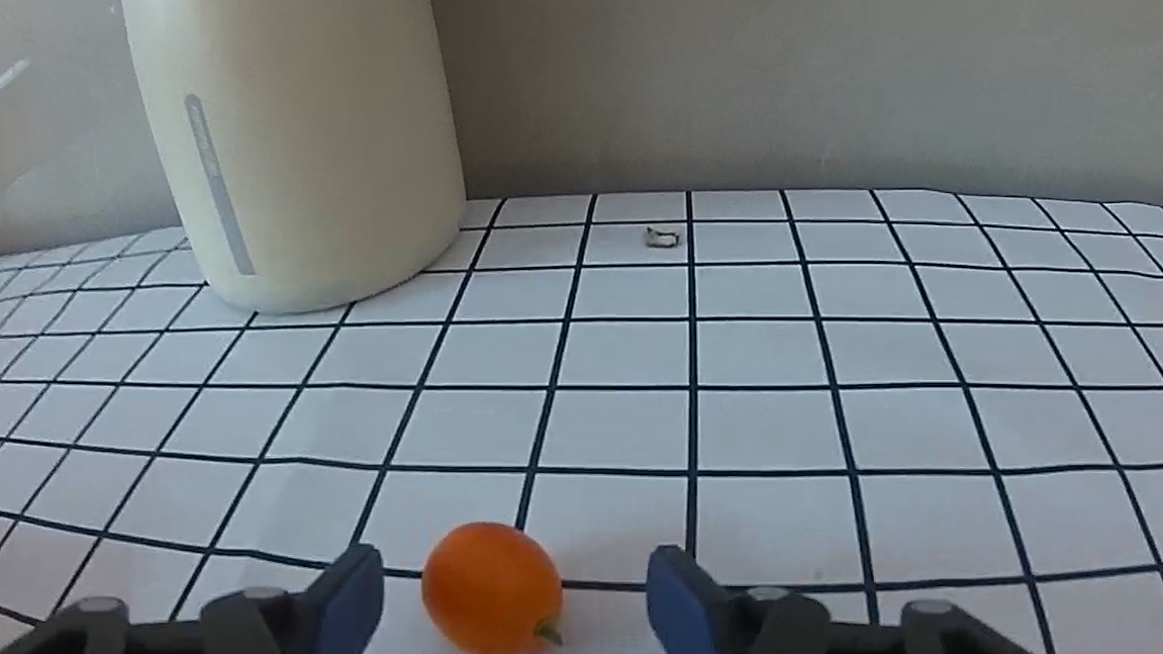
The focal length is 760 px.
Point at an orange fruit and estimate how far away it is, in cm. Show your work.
Pixel: (492, 588)
Endpoints: (421, 590), (561, 590)
Apparent size = 561 - 421 = 140 px
Actual size ≈ 3.1 cm
Depth = focal length × actual size / apparent size = 760 × 3.1 / 140 = 16.8 cm
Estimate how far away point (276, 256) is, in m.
0.292
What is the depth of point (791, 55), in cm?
32.0
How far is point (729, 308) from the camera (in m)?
0.273
